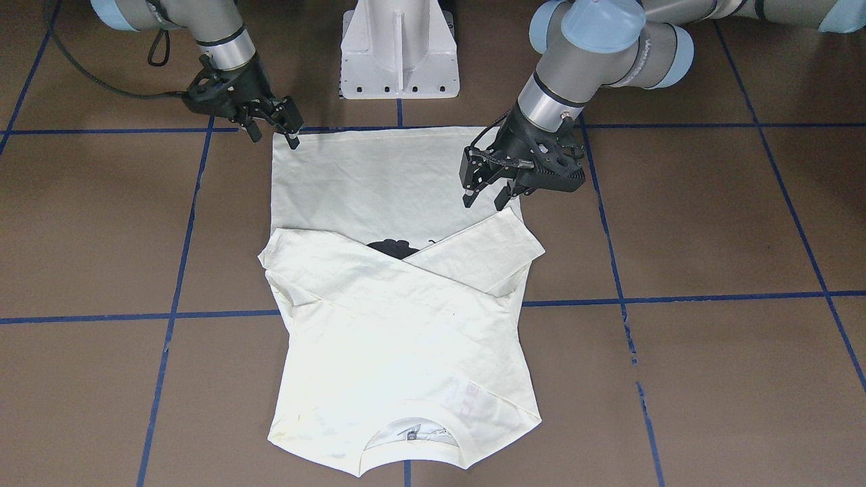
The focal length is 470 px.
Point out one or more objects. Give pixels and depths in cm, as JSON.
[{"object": "cream long-sleeve cat shirt", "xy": [398, 322], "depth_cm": 81.6}]
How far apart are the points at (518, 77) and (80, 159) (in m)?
0.935
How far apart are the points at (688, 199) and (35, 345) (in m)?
1.231
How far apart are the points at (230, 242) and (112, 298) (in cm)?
21.3
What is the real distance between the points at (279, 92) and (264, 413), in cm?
66.7
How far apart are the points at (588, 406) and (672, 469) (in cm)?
15.6
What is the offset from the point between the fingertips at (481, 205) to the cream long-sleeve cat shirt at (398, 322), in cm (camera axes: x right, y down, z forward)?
-13.7, 19.8, 8.8
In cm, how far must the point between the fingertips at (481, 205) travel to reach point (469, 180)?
8.0
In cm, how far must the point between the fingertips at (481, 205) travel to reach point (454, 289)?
18.6
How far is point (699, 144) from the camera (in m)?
1.018
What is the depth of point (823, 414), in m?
0.789
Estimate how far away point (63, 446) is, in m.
0.722
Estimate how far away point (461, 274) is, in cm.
86.5
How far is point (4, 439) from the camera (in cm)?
72.2
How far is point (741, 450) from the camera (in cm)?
75.8
